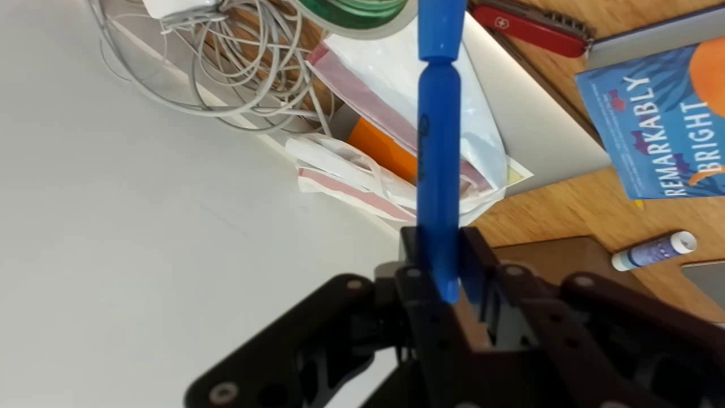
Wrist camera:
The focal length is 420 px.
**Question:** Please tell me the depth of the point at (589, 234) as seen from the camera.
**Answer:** The camera sees the point at (589, 234) at a depth of 50.2 cm.

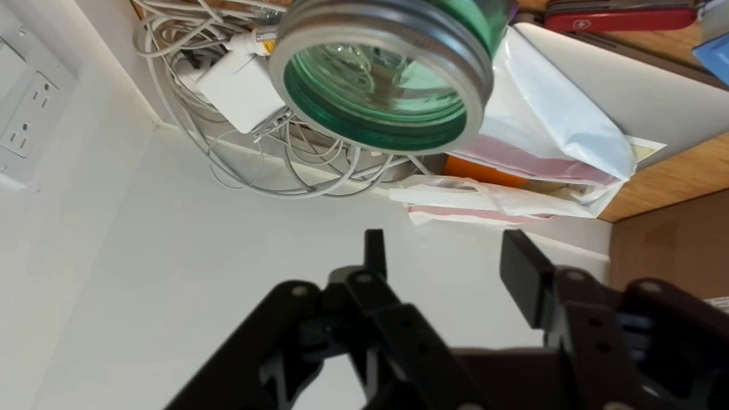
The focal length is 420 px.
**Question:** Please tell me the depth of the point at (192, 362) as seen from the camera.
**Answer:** The camera sees the point at (192, 362) at a depth of 49.7 cm.

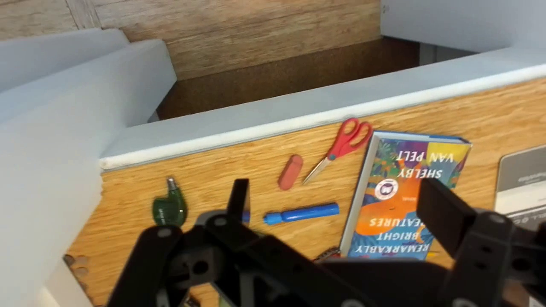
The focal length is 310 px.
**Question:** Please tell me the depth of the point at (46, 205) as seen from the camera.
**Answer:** The camera sees the point at (46, 205) at a depth of 32.7 cm.

